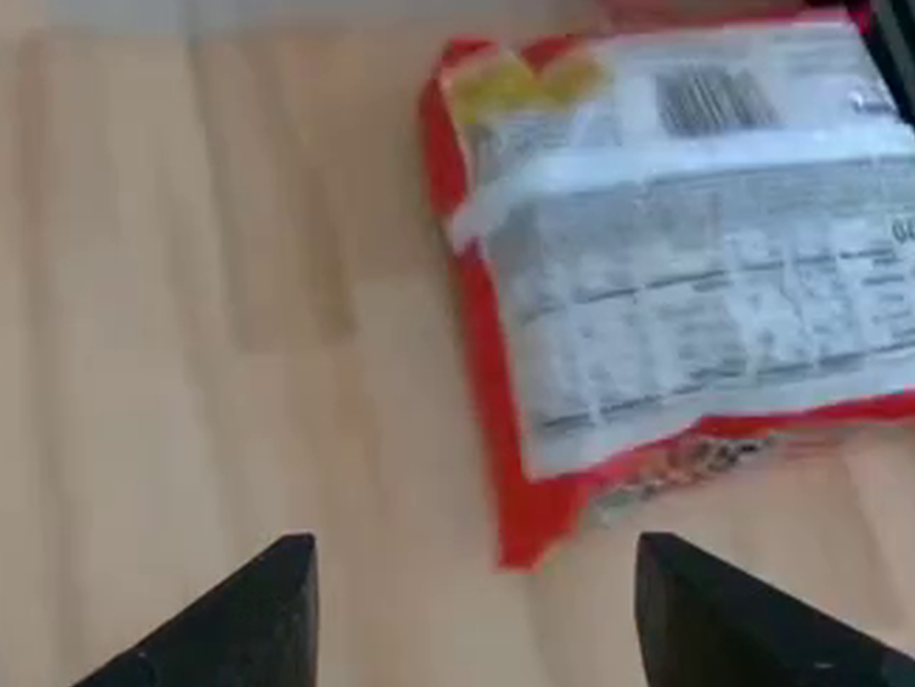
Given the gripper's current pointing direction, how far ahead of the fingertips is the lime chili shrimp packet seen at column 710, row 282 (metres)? 0.089 metres forward.
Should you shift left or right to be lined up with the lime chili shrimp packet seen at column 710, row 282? Right, no doubt.
